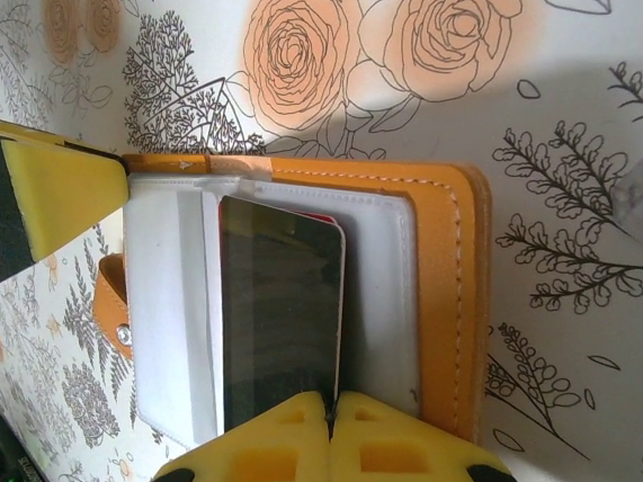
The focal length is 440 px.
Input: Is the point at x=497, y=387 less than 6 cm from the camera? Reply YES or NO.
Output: NO.
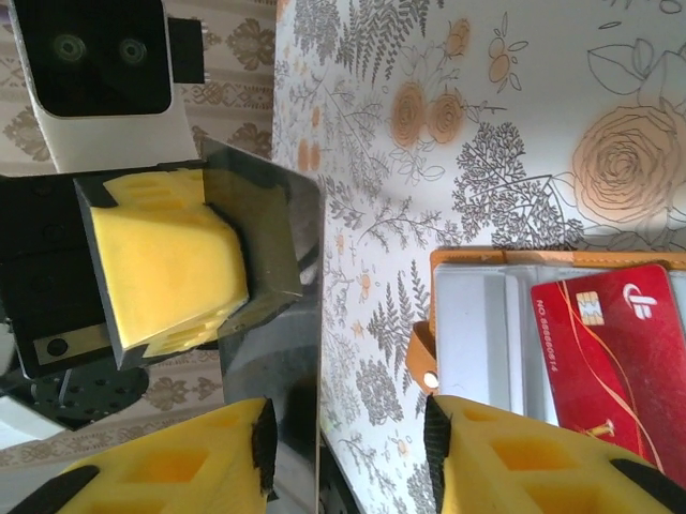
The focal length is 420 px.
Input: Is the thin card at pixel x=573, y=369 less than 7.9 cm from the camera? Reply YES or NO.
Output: NO.
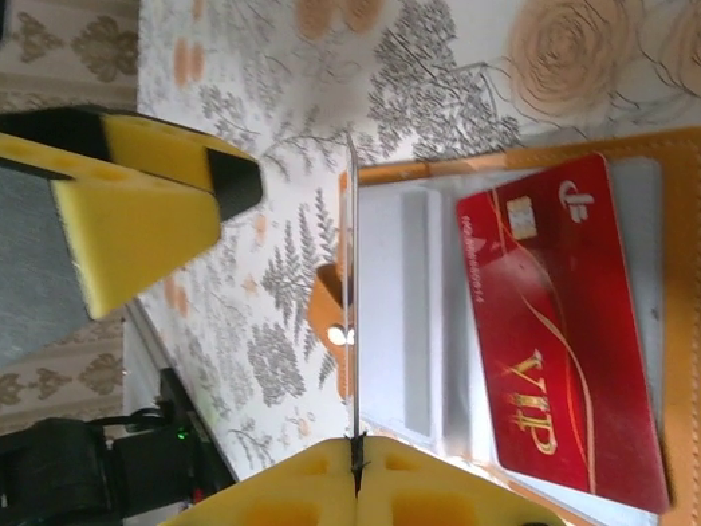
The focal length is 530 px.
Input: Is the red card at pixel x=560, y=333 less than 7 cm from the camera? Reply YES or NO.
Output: NO.
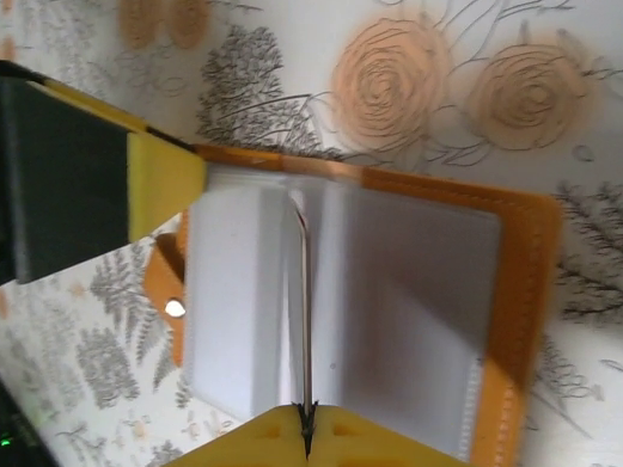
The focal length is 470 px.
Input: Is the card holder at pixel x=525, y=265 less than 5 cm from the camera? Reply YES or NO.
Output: NO.
